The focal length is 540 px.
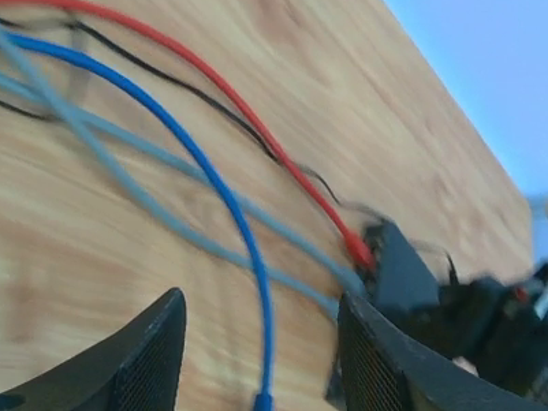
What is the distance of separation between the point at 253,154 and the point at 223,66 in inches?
2.40

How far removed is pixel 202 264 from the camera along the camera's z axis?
0.307 m

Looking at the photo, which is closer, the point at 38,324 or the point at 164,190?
the point at 38,324

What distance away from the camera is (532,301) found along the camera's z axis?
302 millimetres

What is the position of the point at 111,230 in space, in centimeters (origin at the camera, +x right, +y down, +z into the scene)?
(-8.1, 1.2, 26.3)

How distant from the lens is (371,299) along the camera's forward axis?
40.9cm

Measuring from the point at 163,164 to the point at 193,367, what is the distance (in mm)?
114

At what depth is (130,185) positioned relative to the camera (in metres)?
0.271

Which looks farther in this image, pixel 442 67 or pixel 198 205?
pixel 442 67

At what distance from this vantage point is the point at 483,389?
0.083 metres

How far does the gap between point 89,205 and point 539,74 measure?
0.593 metres

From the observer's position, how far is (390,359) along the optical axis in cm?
9.5

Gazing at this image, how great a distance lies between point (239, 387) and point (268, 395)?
1.8cm

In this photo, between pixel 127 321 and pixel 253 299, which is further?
pixel 253 299

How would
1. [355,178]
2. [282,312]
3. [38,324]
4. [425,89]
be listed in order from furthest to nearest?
[425,89]
[355,178]
[282,312]
[38,324]

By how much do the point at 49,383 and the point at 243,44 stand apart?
12.83 inches

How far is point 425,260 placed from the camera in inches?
21.51

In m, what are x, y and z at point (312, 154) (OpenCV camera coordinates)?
(0.029, -0.039, 0.418)

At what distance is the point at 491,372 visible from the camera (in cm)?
31.2

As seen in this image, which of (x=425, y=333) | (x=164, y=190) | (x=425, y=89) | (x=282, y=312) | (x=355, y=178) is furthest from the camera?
(x=425, y=89)

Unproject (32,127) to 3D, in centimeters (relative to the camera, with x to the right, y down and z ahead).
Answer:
(-11.0, -3.5, 24.1)

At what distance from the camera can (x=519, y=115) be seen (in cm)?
73.3

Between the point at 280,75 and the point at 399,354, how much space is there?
0.329m
